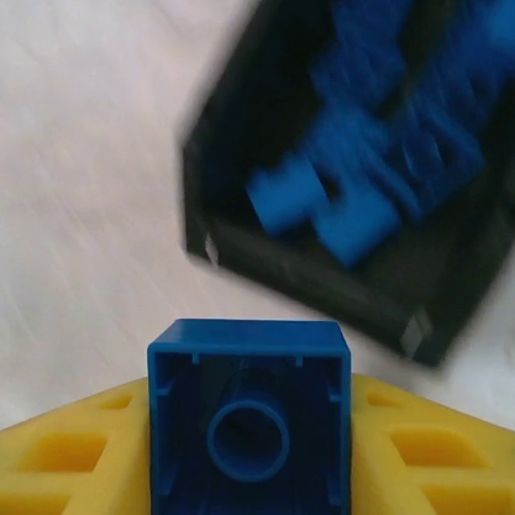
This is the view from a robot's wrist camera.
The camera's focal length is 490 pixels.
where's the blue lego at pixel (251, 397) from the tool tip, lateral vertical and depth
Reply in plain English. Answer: 0 mm to the right, 15 mm up and 13 mm back.
